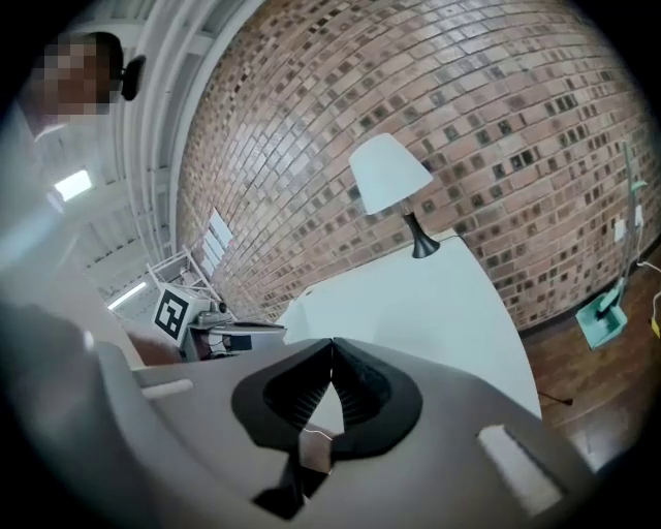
- Tell me which of the spot at (x=302, y=180) and the spot at (x=419, y=368) sits nearer to the lens.
Options: the spot at (x=419, y=368) | the spot at (x=302, y=180)
- the spot at (x=419, y=368)
- i need the depth for the spot at (x=369, y=173)
Options: 36 cm | 18 cm | 8 cm | 75 cm
- 36 cm
- How far off is the spot at (x=319, y=324) from whoever took this picture?
Options: 133 cm | 47 cm | 79 cm
- 47 cm
